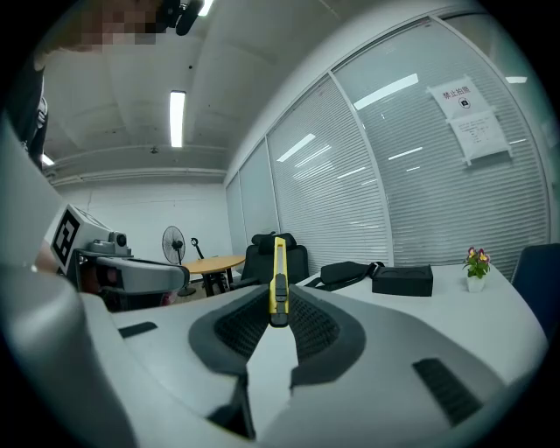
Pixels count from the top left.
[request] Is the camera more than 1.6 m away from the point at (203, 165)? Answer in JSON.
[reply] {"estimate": true}
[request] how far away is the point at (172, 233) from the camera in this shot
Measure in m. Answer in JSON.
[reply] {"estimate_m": 2.21}
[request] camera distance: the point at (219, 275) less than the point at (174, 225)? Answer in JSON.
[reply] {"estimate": true}
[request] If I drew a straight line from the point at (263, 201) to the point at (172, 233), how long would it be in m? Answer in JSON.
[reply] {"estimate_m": 2.05}
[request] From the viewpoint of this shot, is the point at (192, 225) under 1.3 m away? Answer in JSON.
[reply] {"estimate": false}
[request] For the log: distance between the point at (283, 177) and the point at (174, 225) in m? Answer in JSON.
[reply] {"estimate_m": 2.84}
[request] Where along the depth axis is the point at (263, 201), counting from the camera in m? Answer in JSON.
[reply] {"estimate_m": 1.72}
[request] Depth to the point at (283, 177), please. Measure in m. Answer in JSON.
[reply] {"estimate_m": 1.36}
